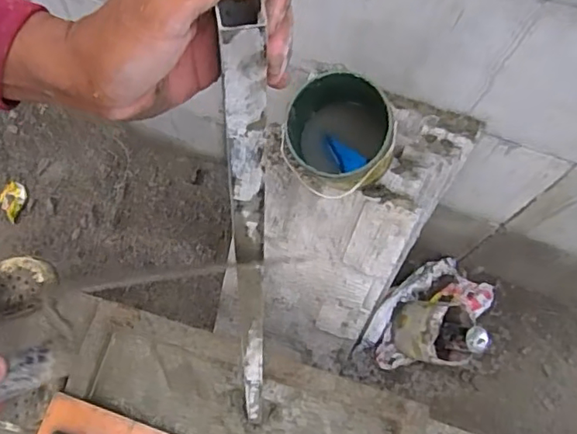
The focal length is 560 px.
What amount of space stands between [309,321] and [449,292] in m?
0.540

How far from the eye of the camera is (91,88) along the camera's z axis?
313 millimetres

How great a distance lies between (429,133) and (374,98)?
0.222m

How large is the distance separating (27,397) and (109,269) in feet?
1.937

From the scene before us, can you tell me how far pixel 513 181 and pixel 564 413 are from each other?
0.770 m

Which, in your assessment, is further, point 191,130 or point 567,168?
point 191,130

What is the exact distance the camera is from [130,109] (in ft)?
1.115

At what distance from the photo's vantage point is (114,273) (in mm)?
1649

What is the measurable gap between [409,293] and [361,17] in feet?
2.974

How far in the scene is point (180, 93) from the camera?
0.365 m

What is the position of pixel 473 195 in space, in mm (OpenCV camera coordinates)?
(421, -51, 1330)

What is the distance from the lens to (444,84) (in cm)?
104.0

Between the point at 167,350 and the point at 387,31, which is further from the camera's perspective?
the point at 167,350

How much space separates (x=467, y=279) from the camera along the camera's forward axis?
1683mm

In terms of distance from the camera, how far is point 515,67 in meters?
0.937

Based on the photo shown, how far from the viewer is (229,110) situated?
34.0cm

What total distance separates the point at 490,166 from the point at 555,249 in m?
0.375

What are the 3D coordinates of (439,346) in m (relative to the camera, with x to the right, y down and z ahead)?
(0.389, 0.336, 1.513)

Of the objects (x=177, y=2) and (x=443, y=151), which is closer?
(x=177, y=2)

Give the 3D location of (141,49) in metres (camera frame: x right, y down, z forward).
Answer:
(-0.079, -0.090, 0.295)

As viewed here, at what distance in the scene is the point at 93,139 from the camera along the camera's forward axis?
5.798ft

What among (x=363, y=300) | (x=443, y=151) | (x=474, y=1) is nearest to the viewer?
(x=474, y=1)

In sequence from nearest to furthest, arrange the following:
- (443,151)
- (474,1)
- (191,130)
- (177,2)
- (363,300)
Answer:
(177,2), (474,1), (443,151), (363,300), (191,130)
